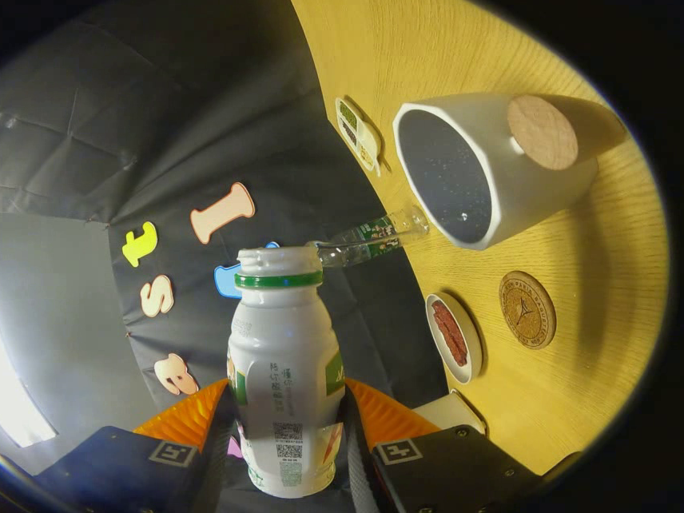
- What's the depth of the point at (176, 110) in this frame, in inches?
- Around 27.2 in.
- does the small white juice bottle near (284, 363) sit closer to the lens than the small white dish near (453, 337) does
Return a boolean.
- True
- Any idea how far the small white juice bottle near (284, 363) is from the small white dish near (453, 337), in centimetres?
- Around 35.9 cm.
